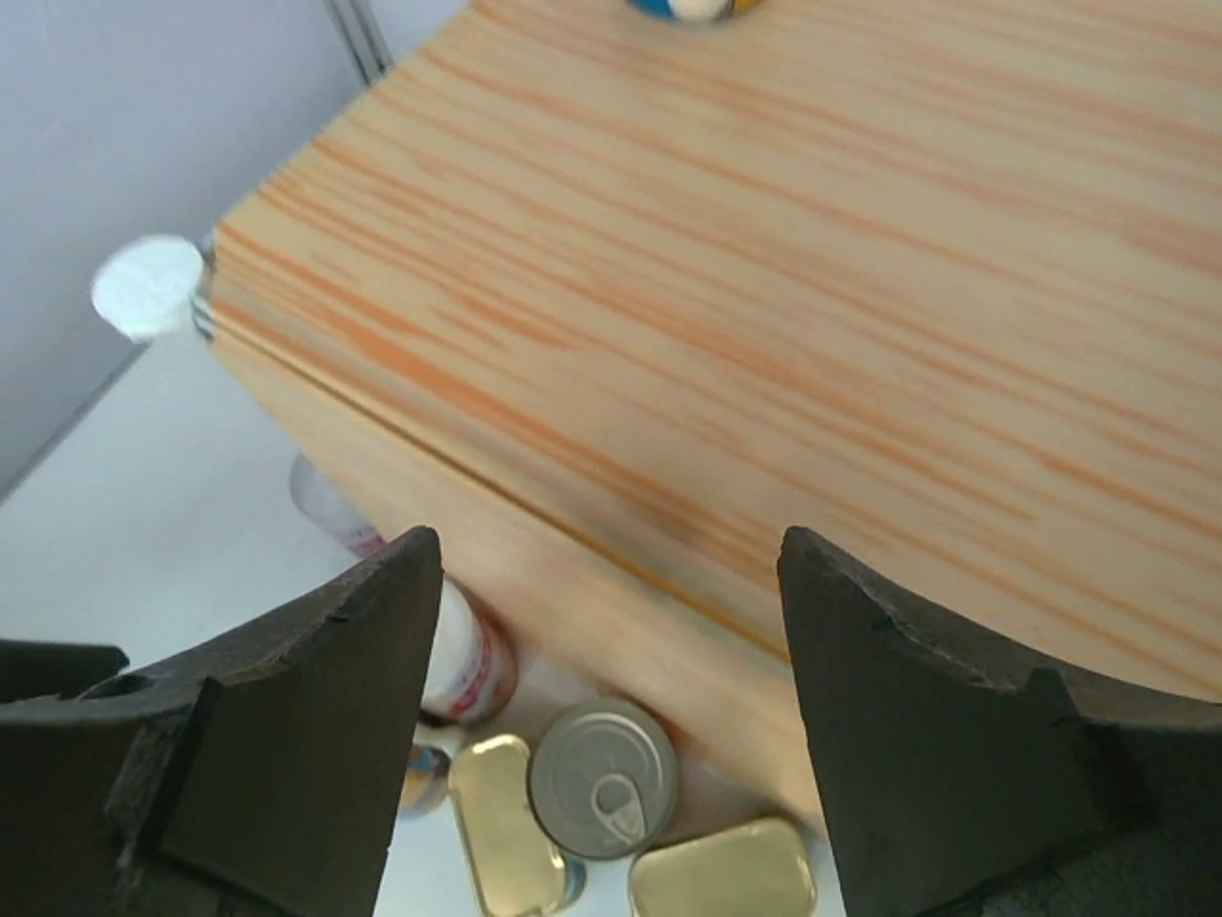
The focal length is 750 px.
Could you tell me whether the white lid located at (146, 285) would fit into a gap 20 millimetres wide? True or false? false
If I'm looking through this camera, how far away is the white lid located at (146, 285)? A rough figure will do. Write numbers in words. two hundred thirty-seven millimetres
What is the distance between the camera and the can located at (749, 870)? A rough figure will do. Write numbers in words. three hundred eighty-six millimetres
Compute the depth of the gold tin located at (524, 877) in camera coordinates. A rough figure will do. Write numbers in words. three hundred ninety-five millimetres
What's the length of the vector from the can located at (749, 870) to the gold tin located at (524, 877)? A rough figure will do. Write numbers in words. one hundred nineteen millimetres
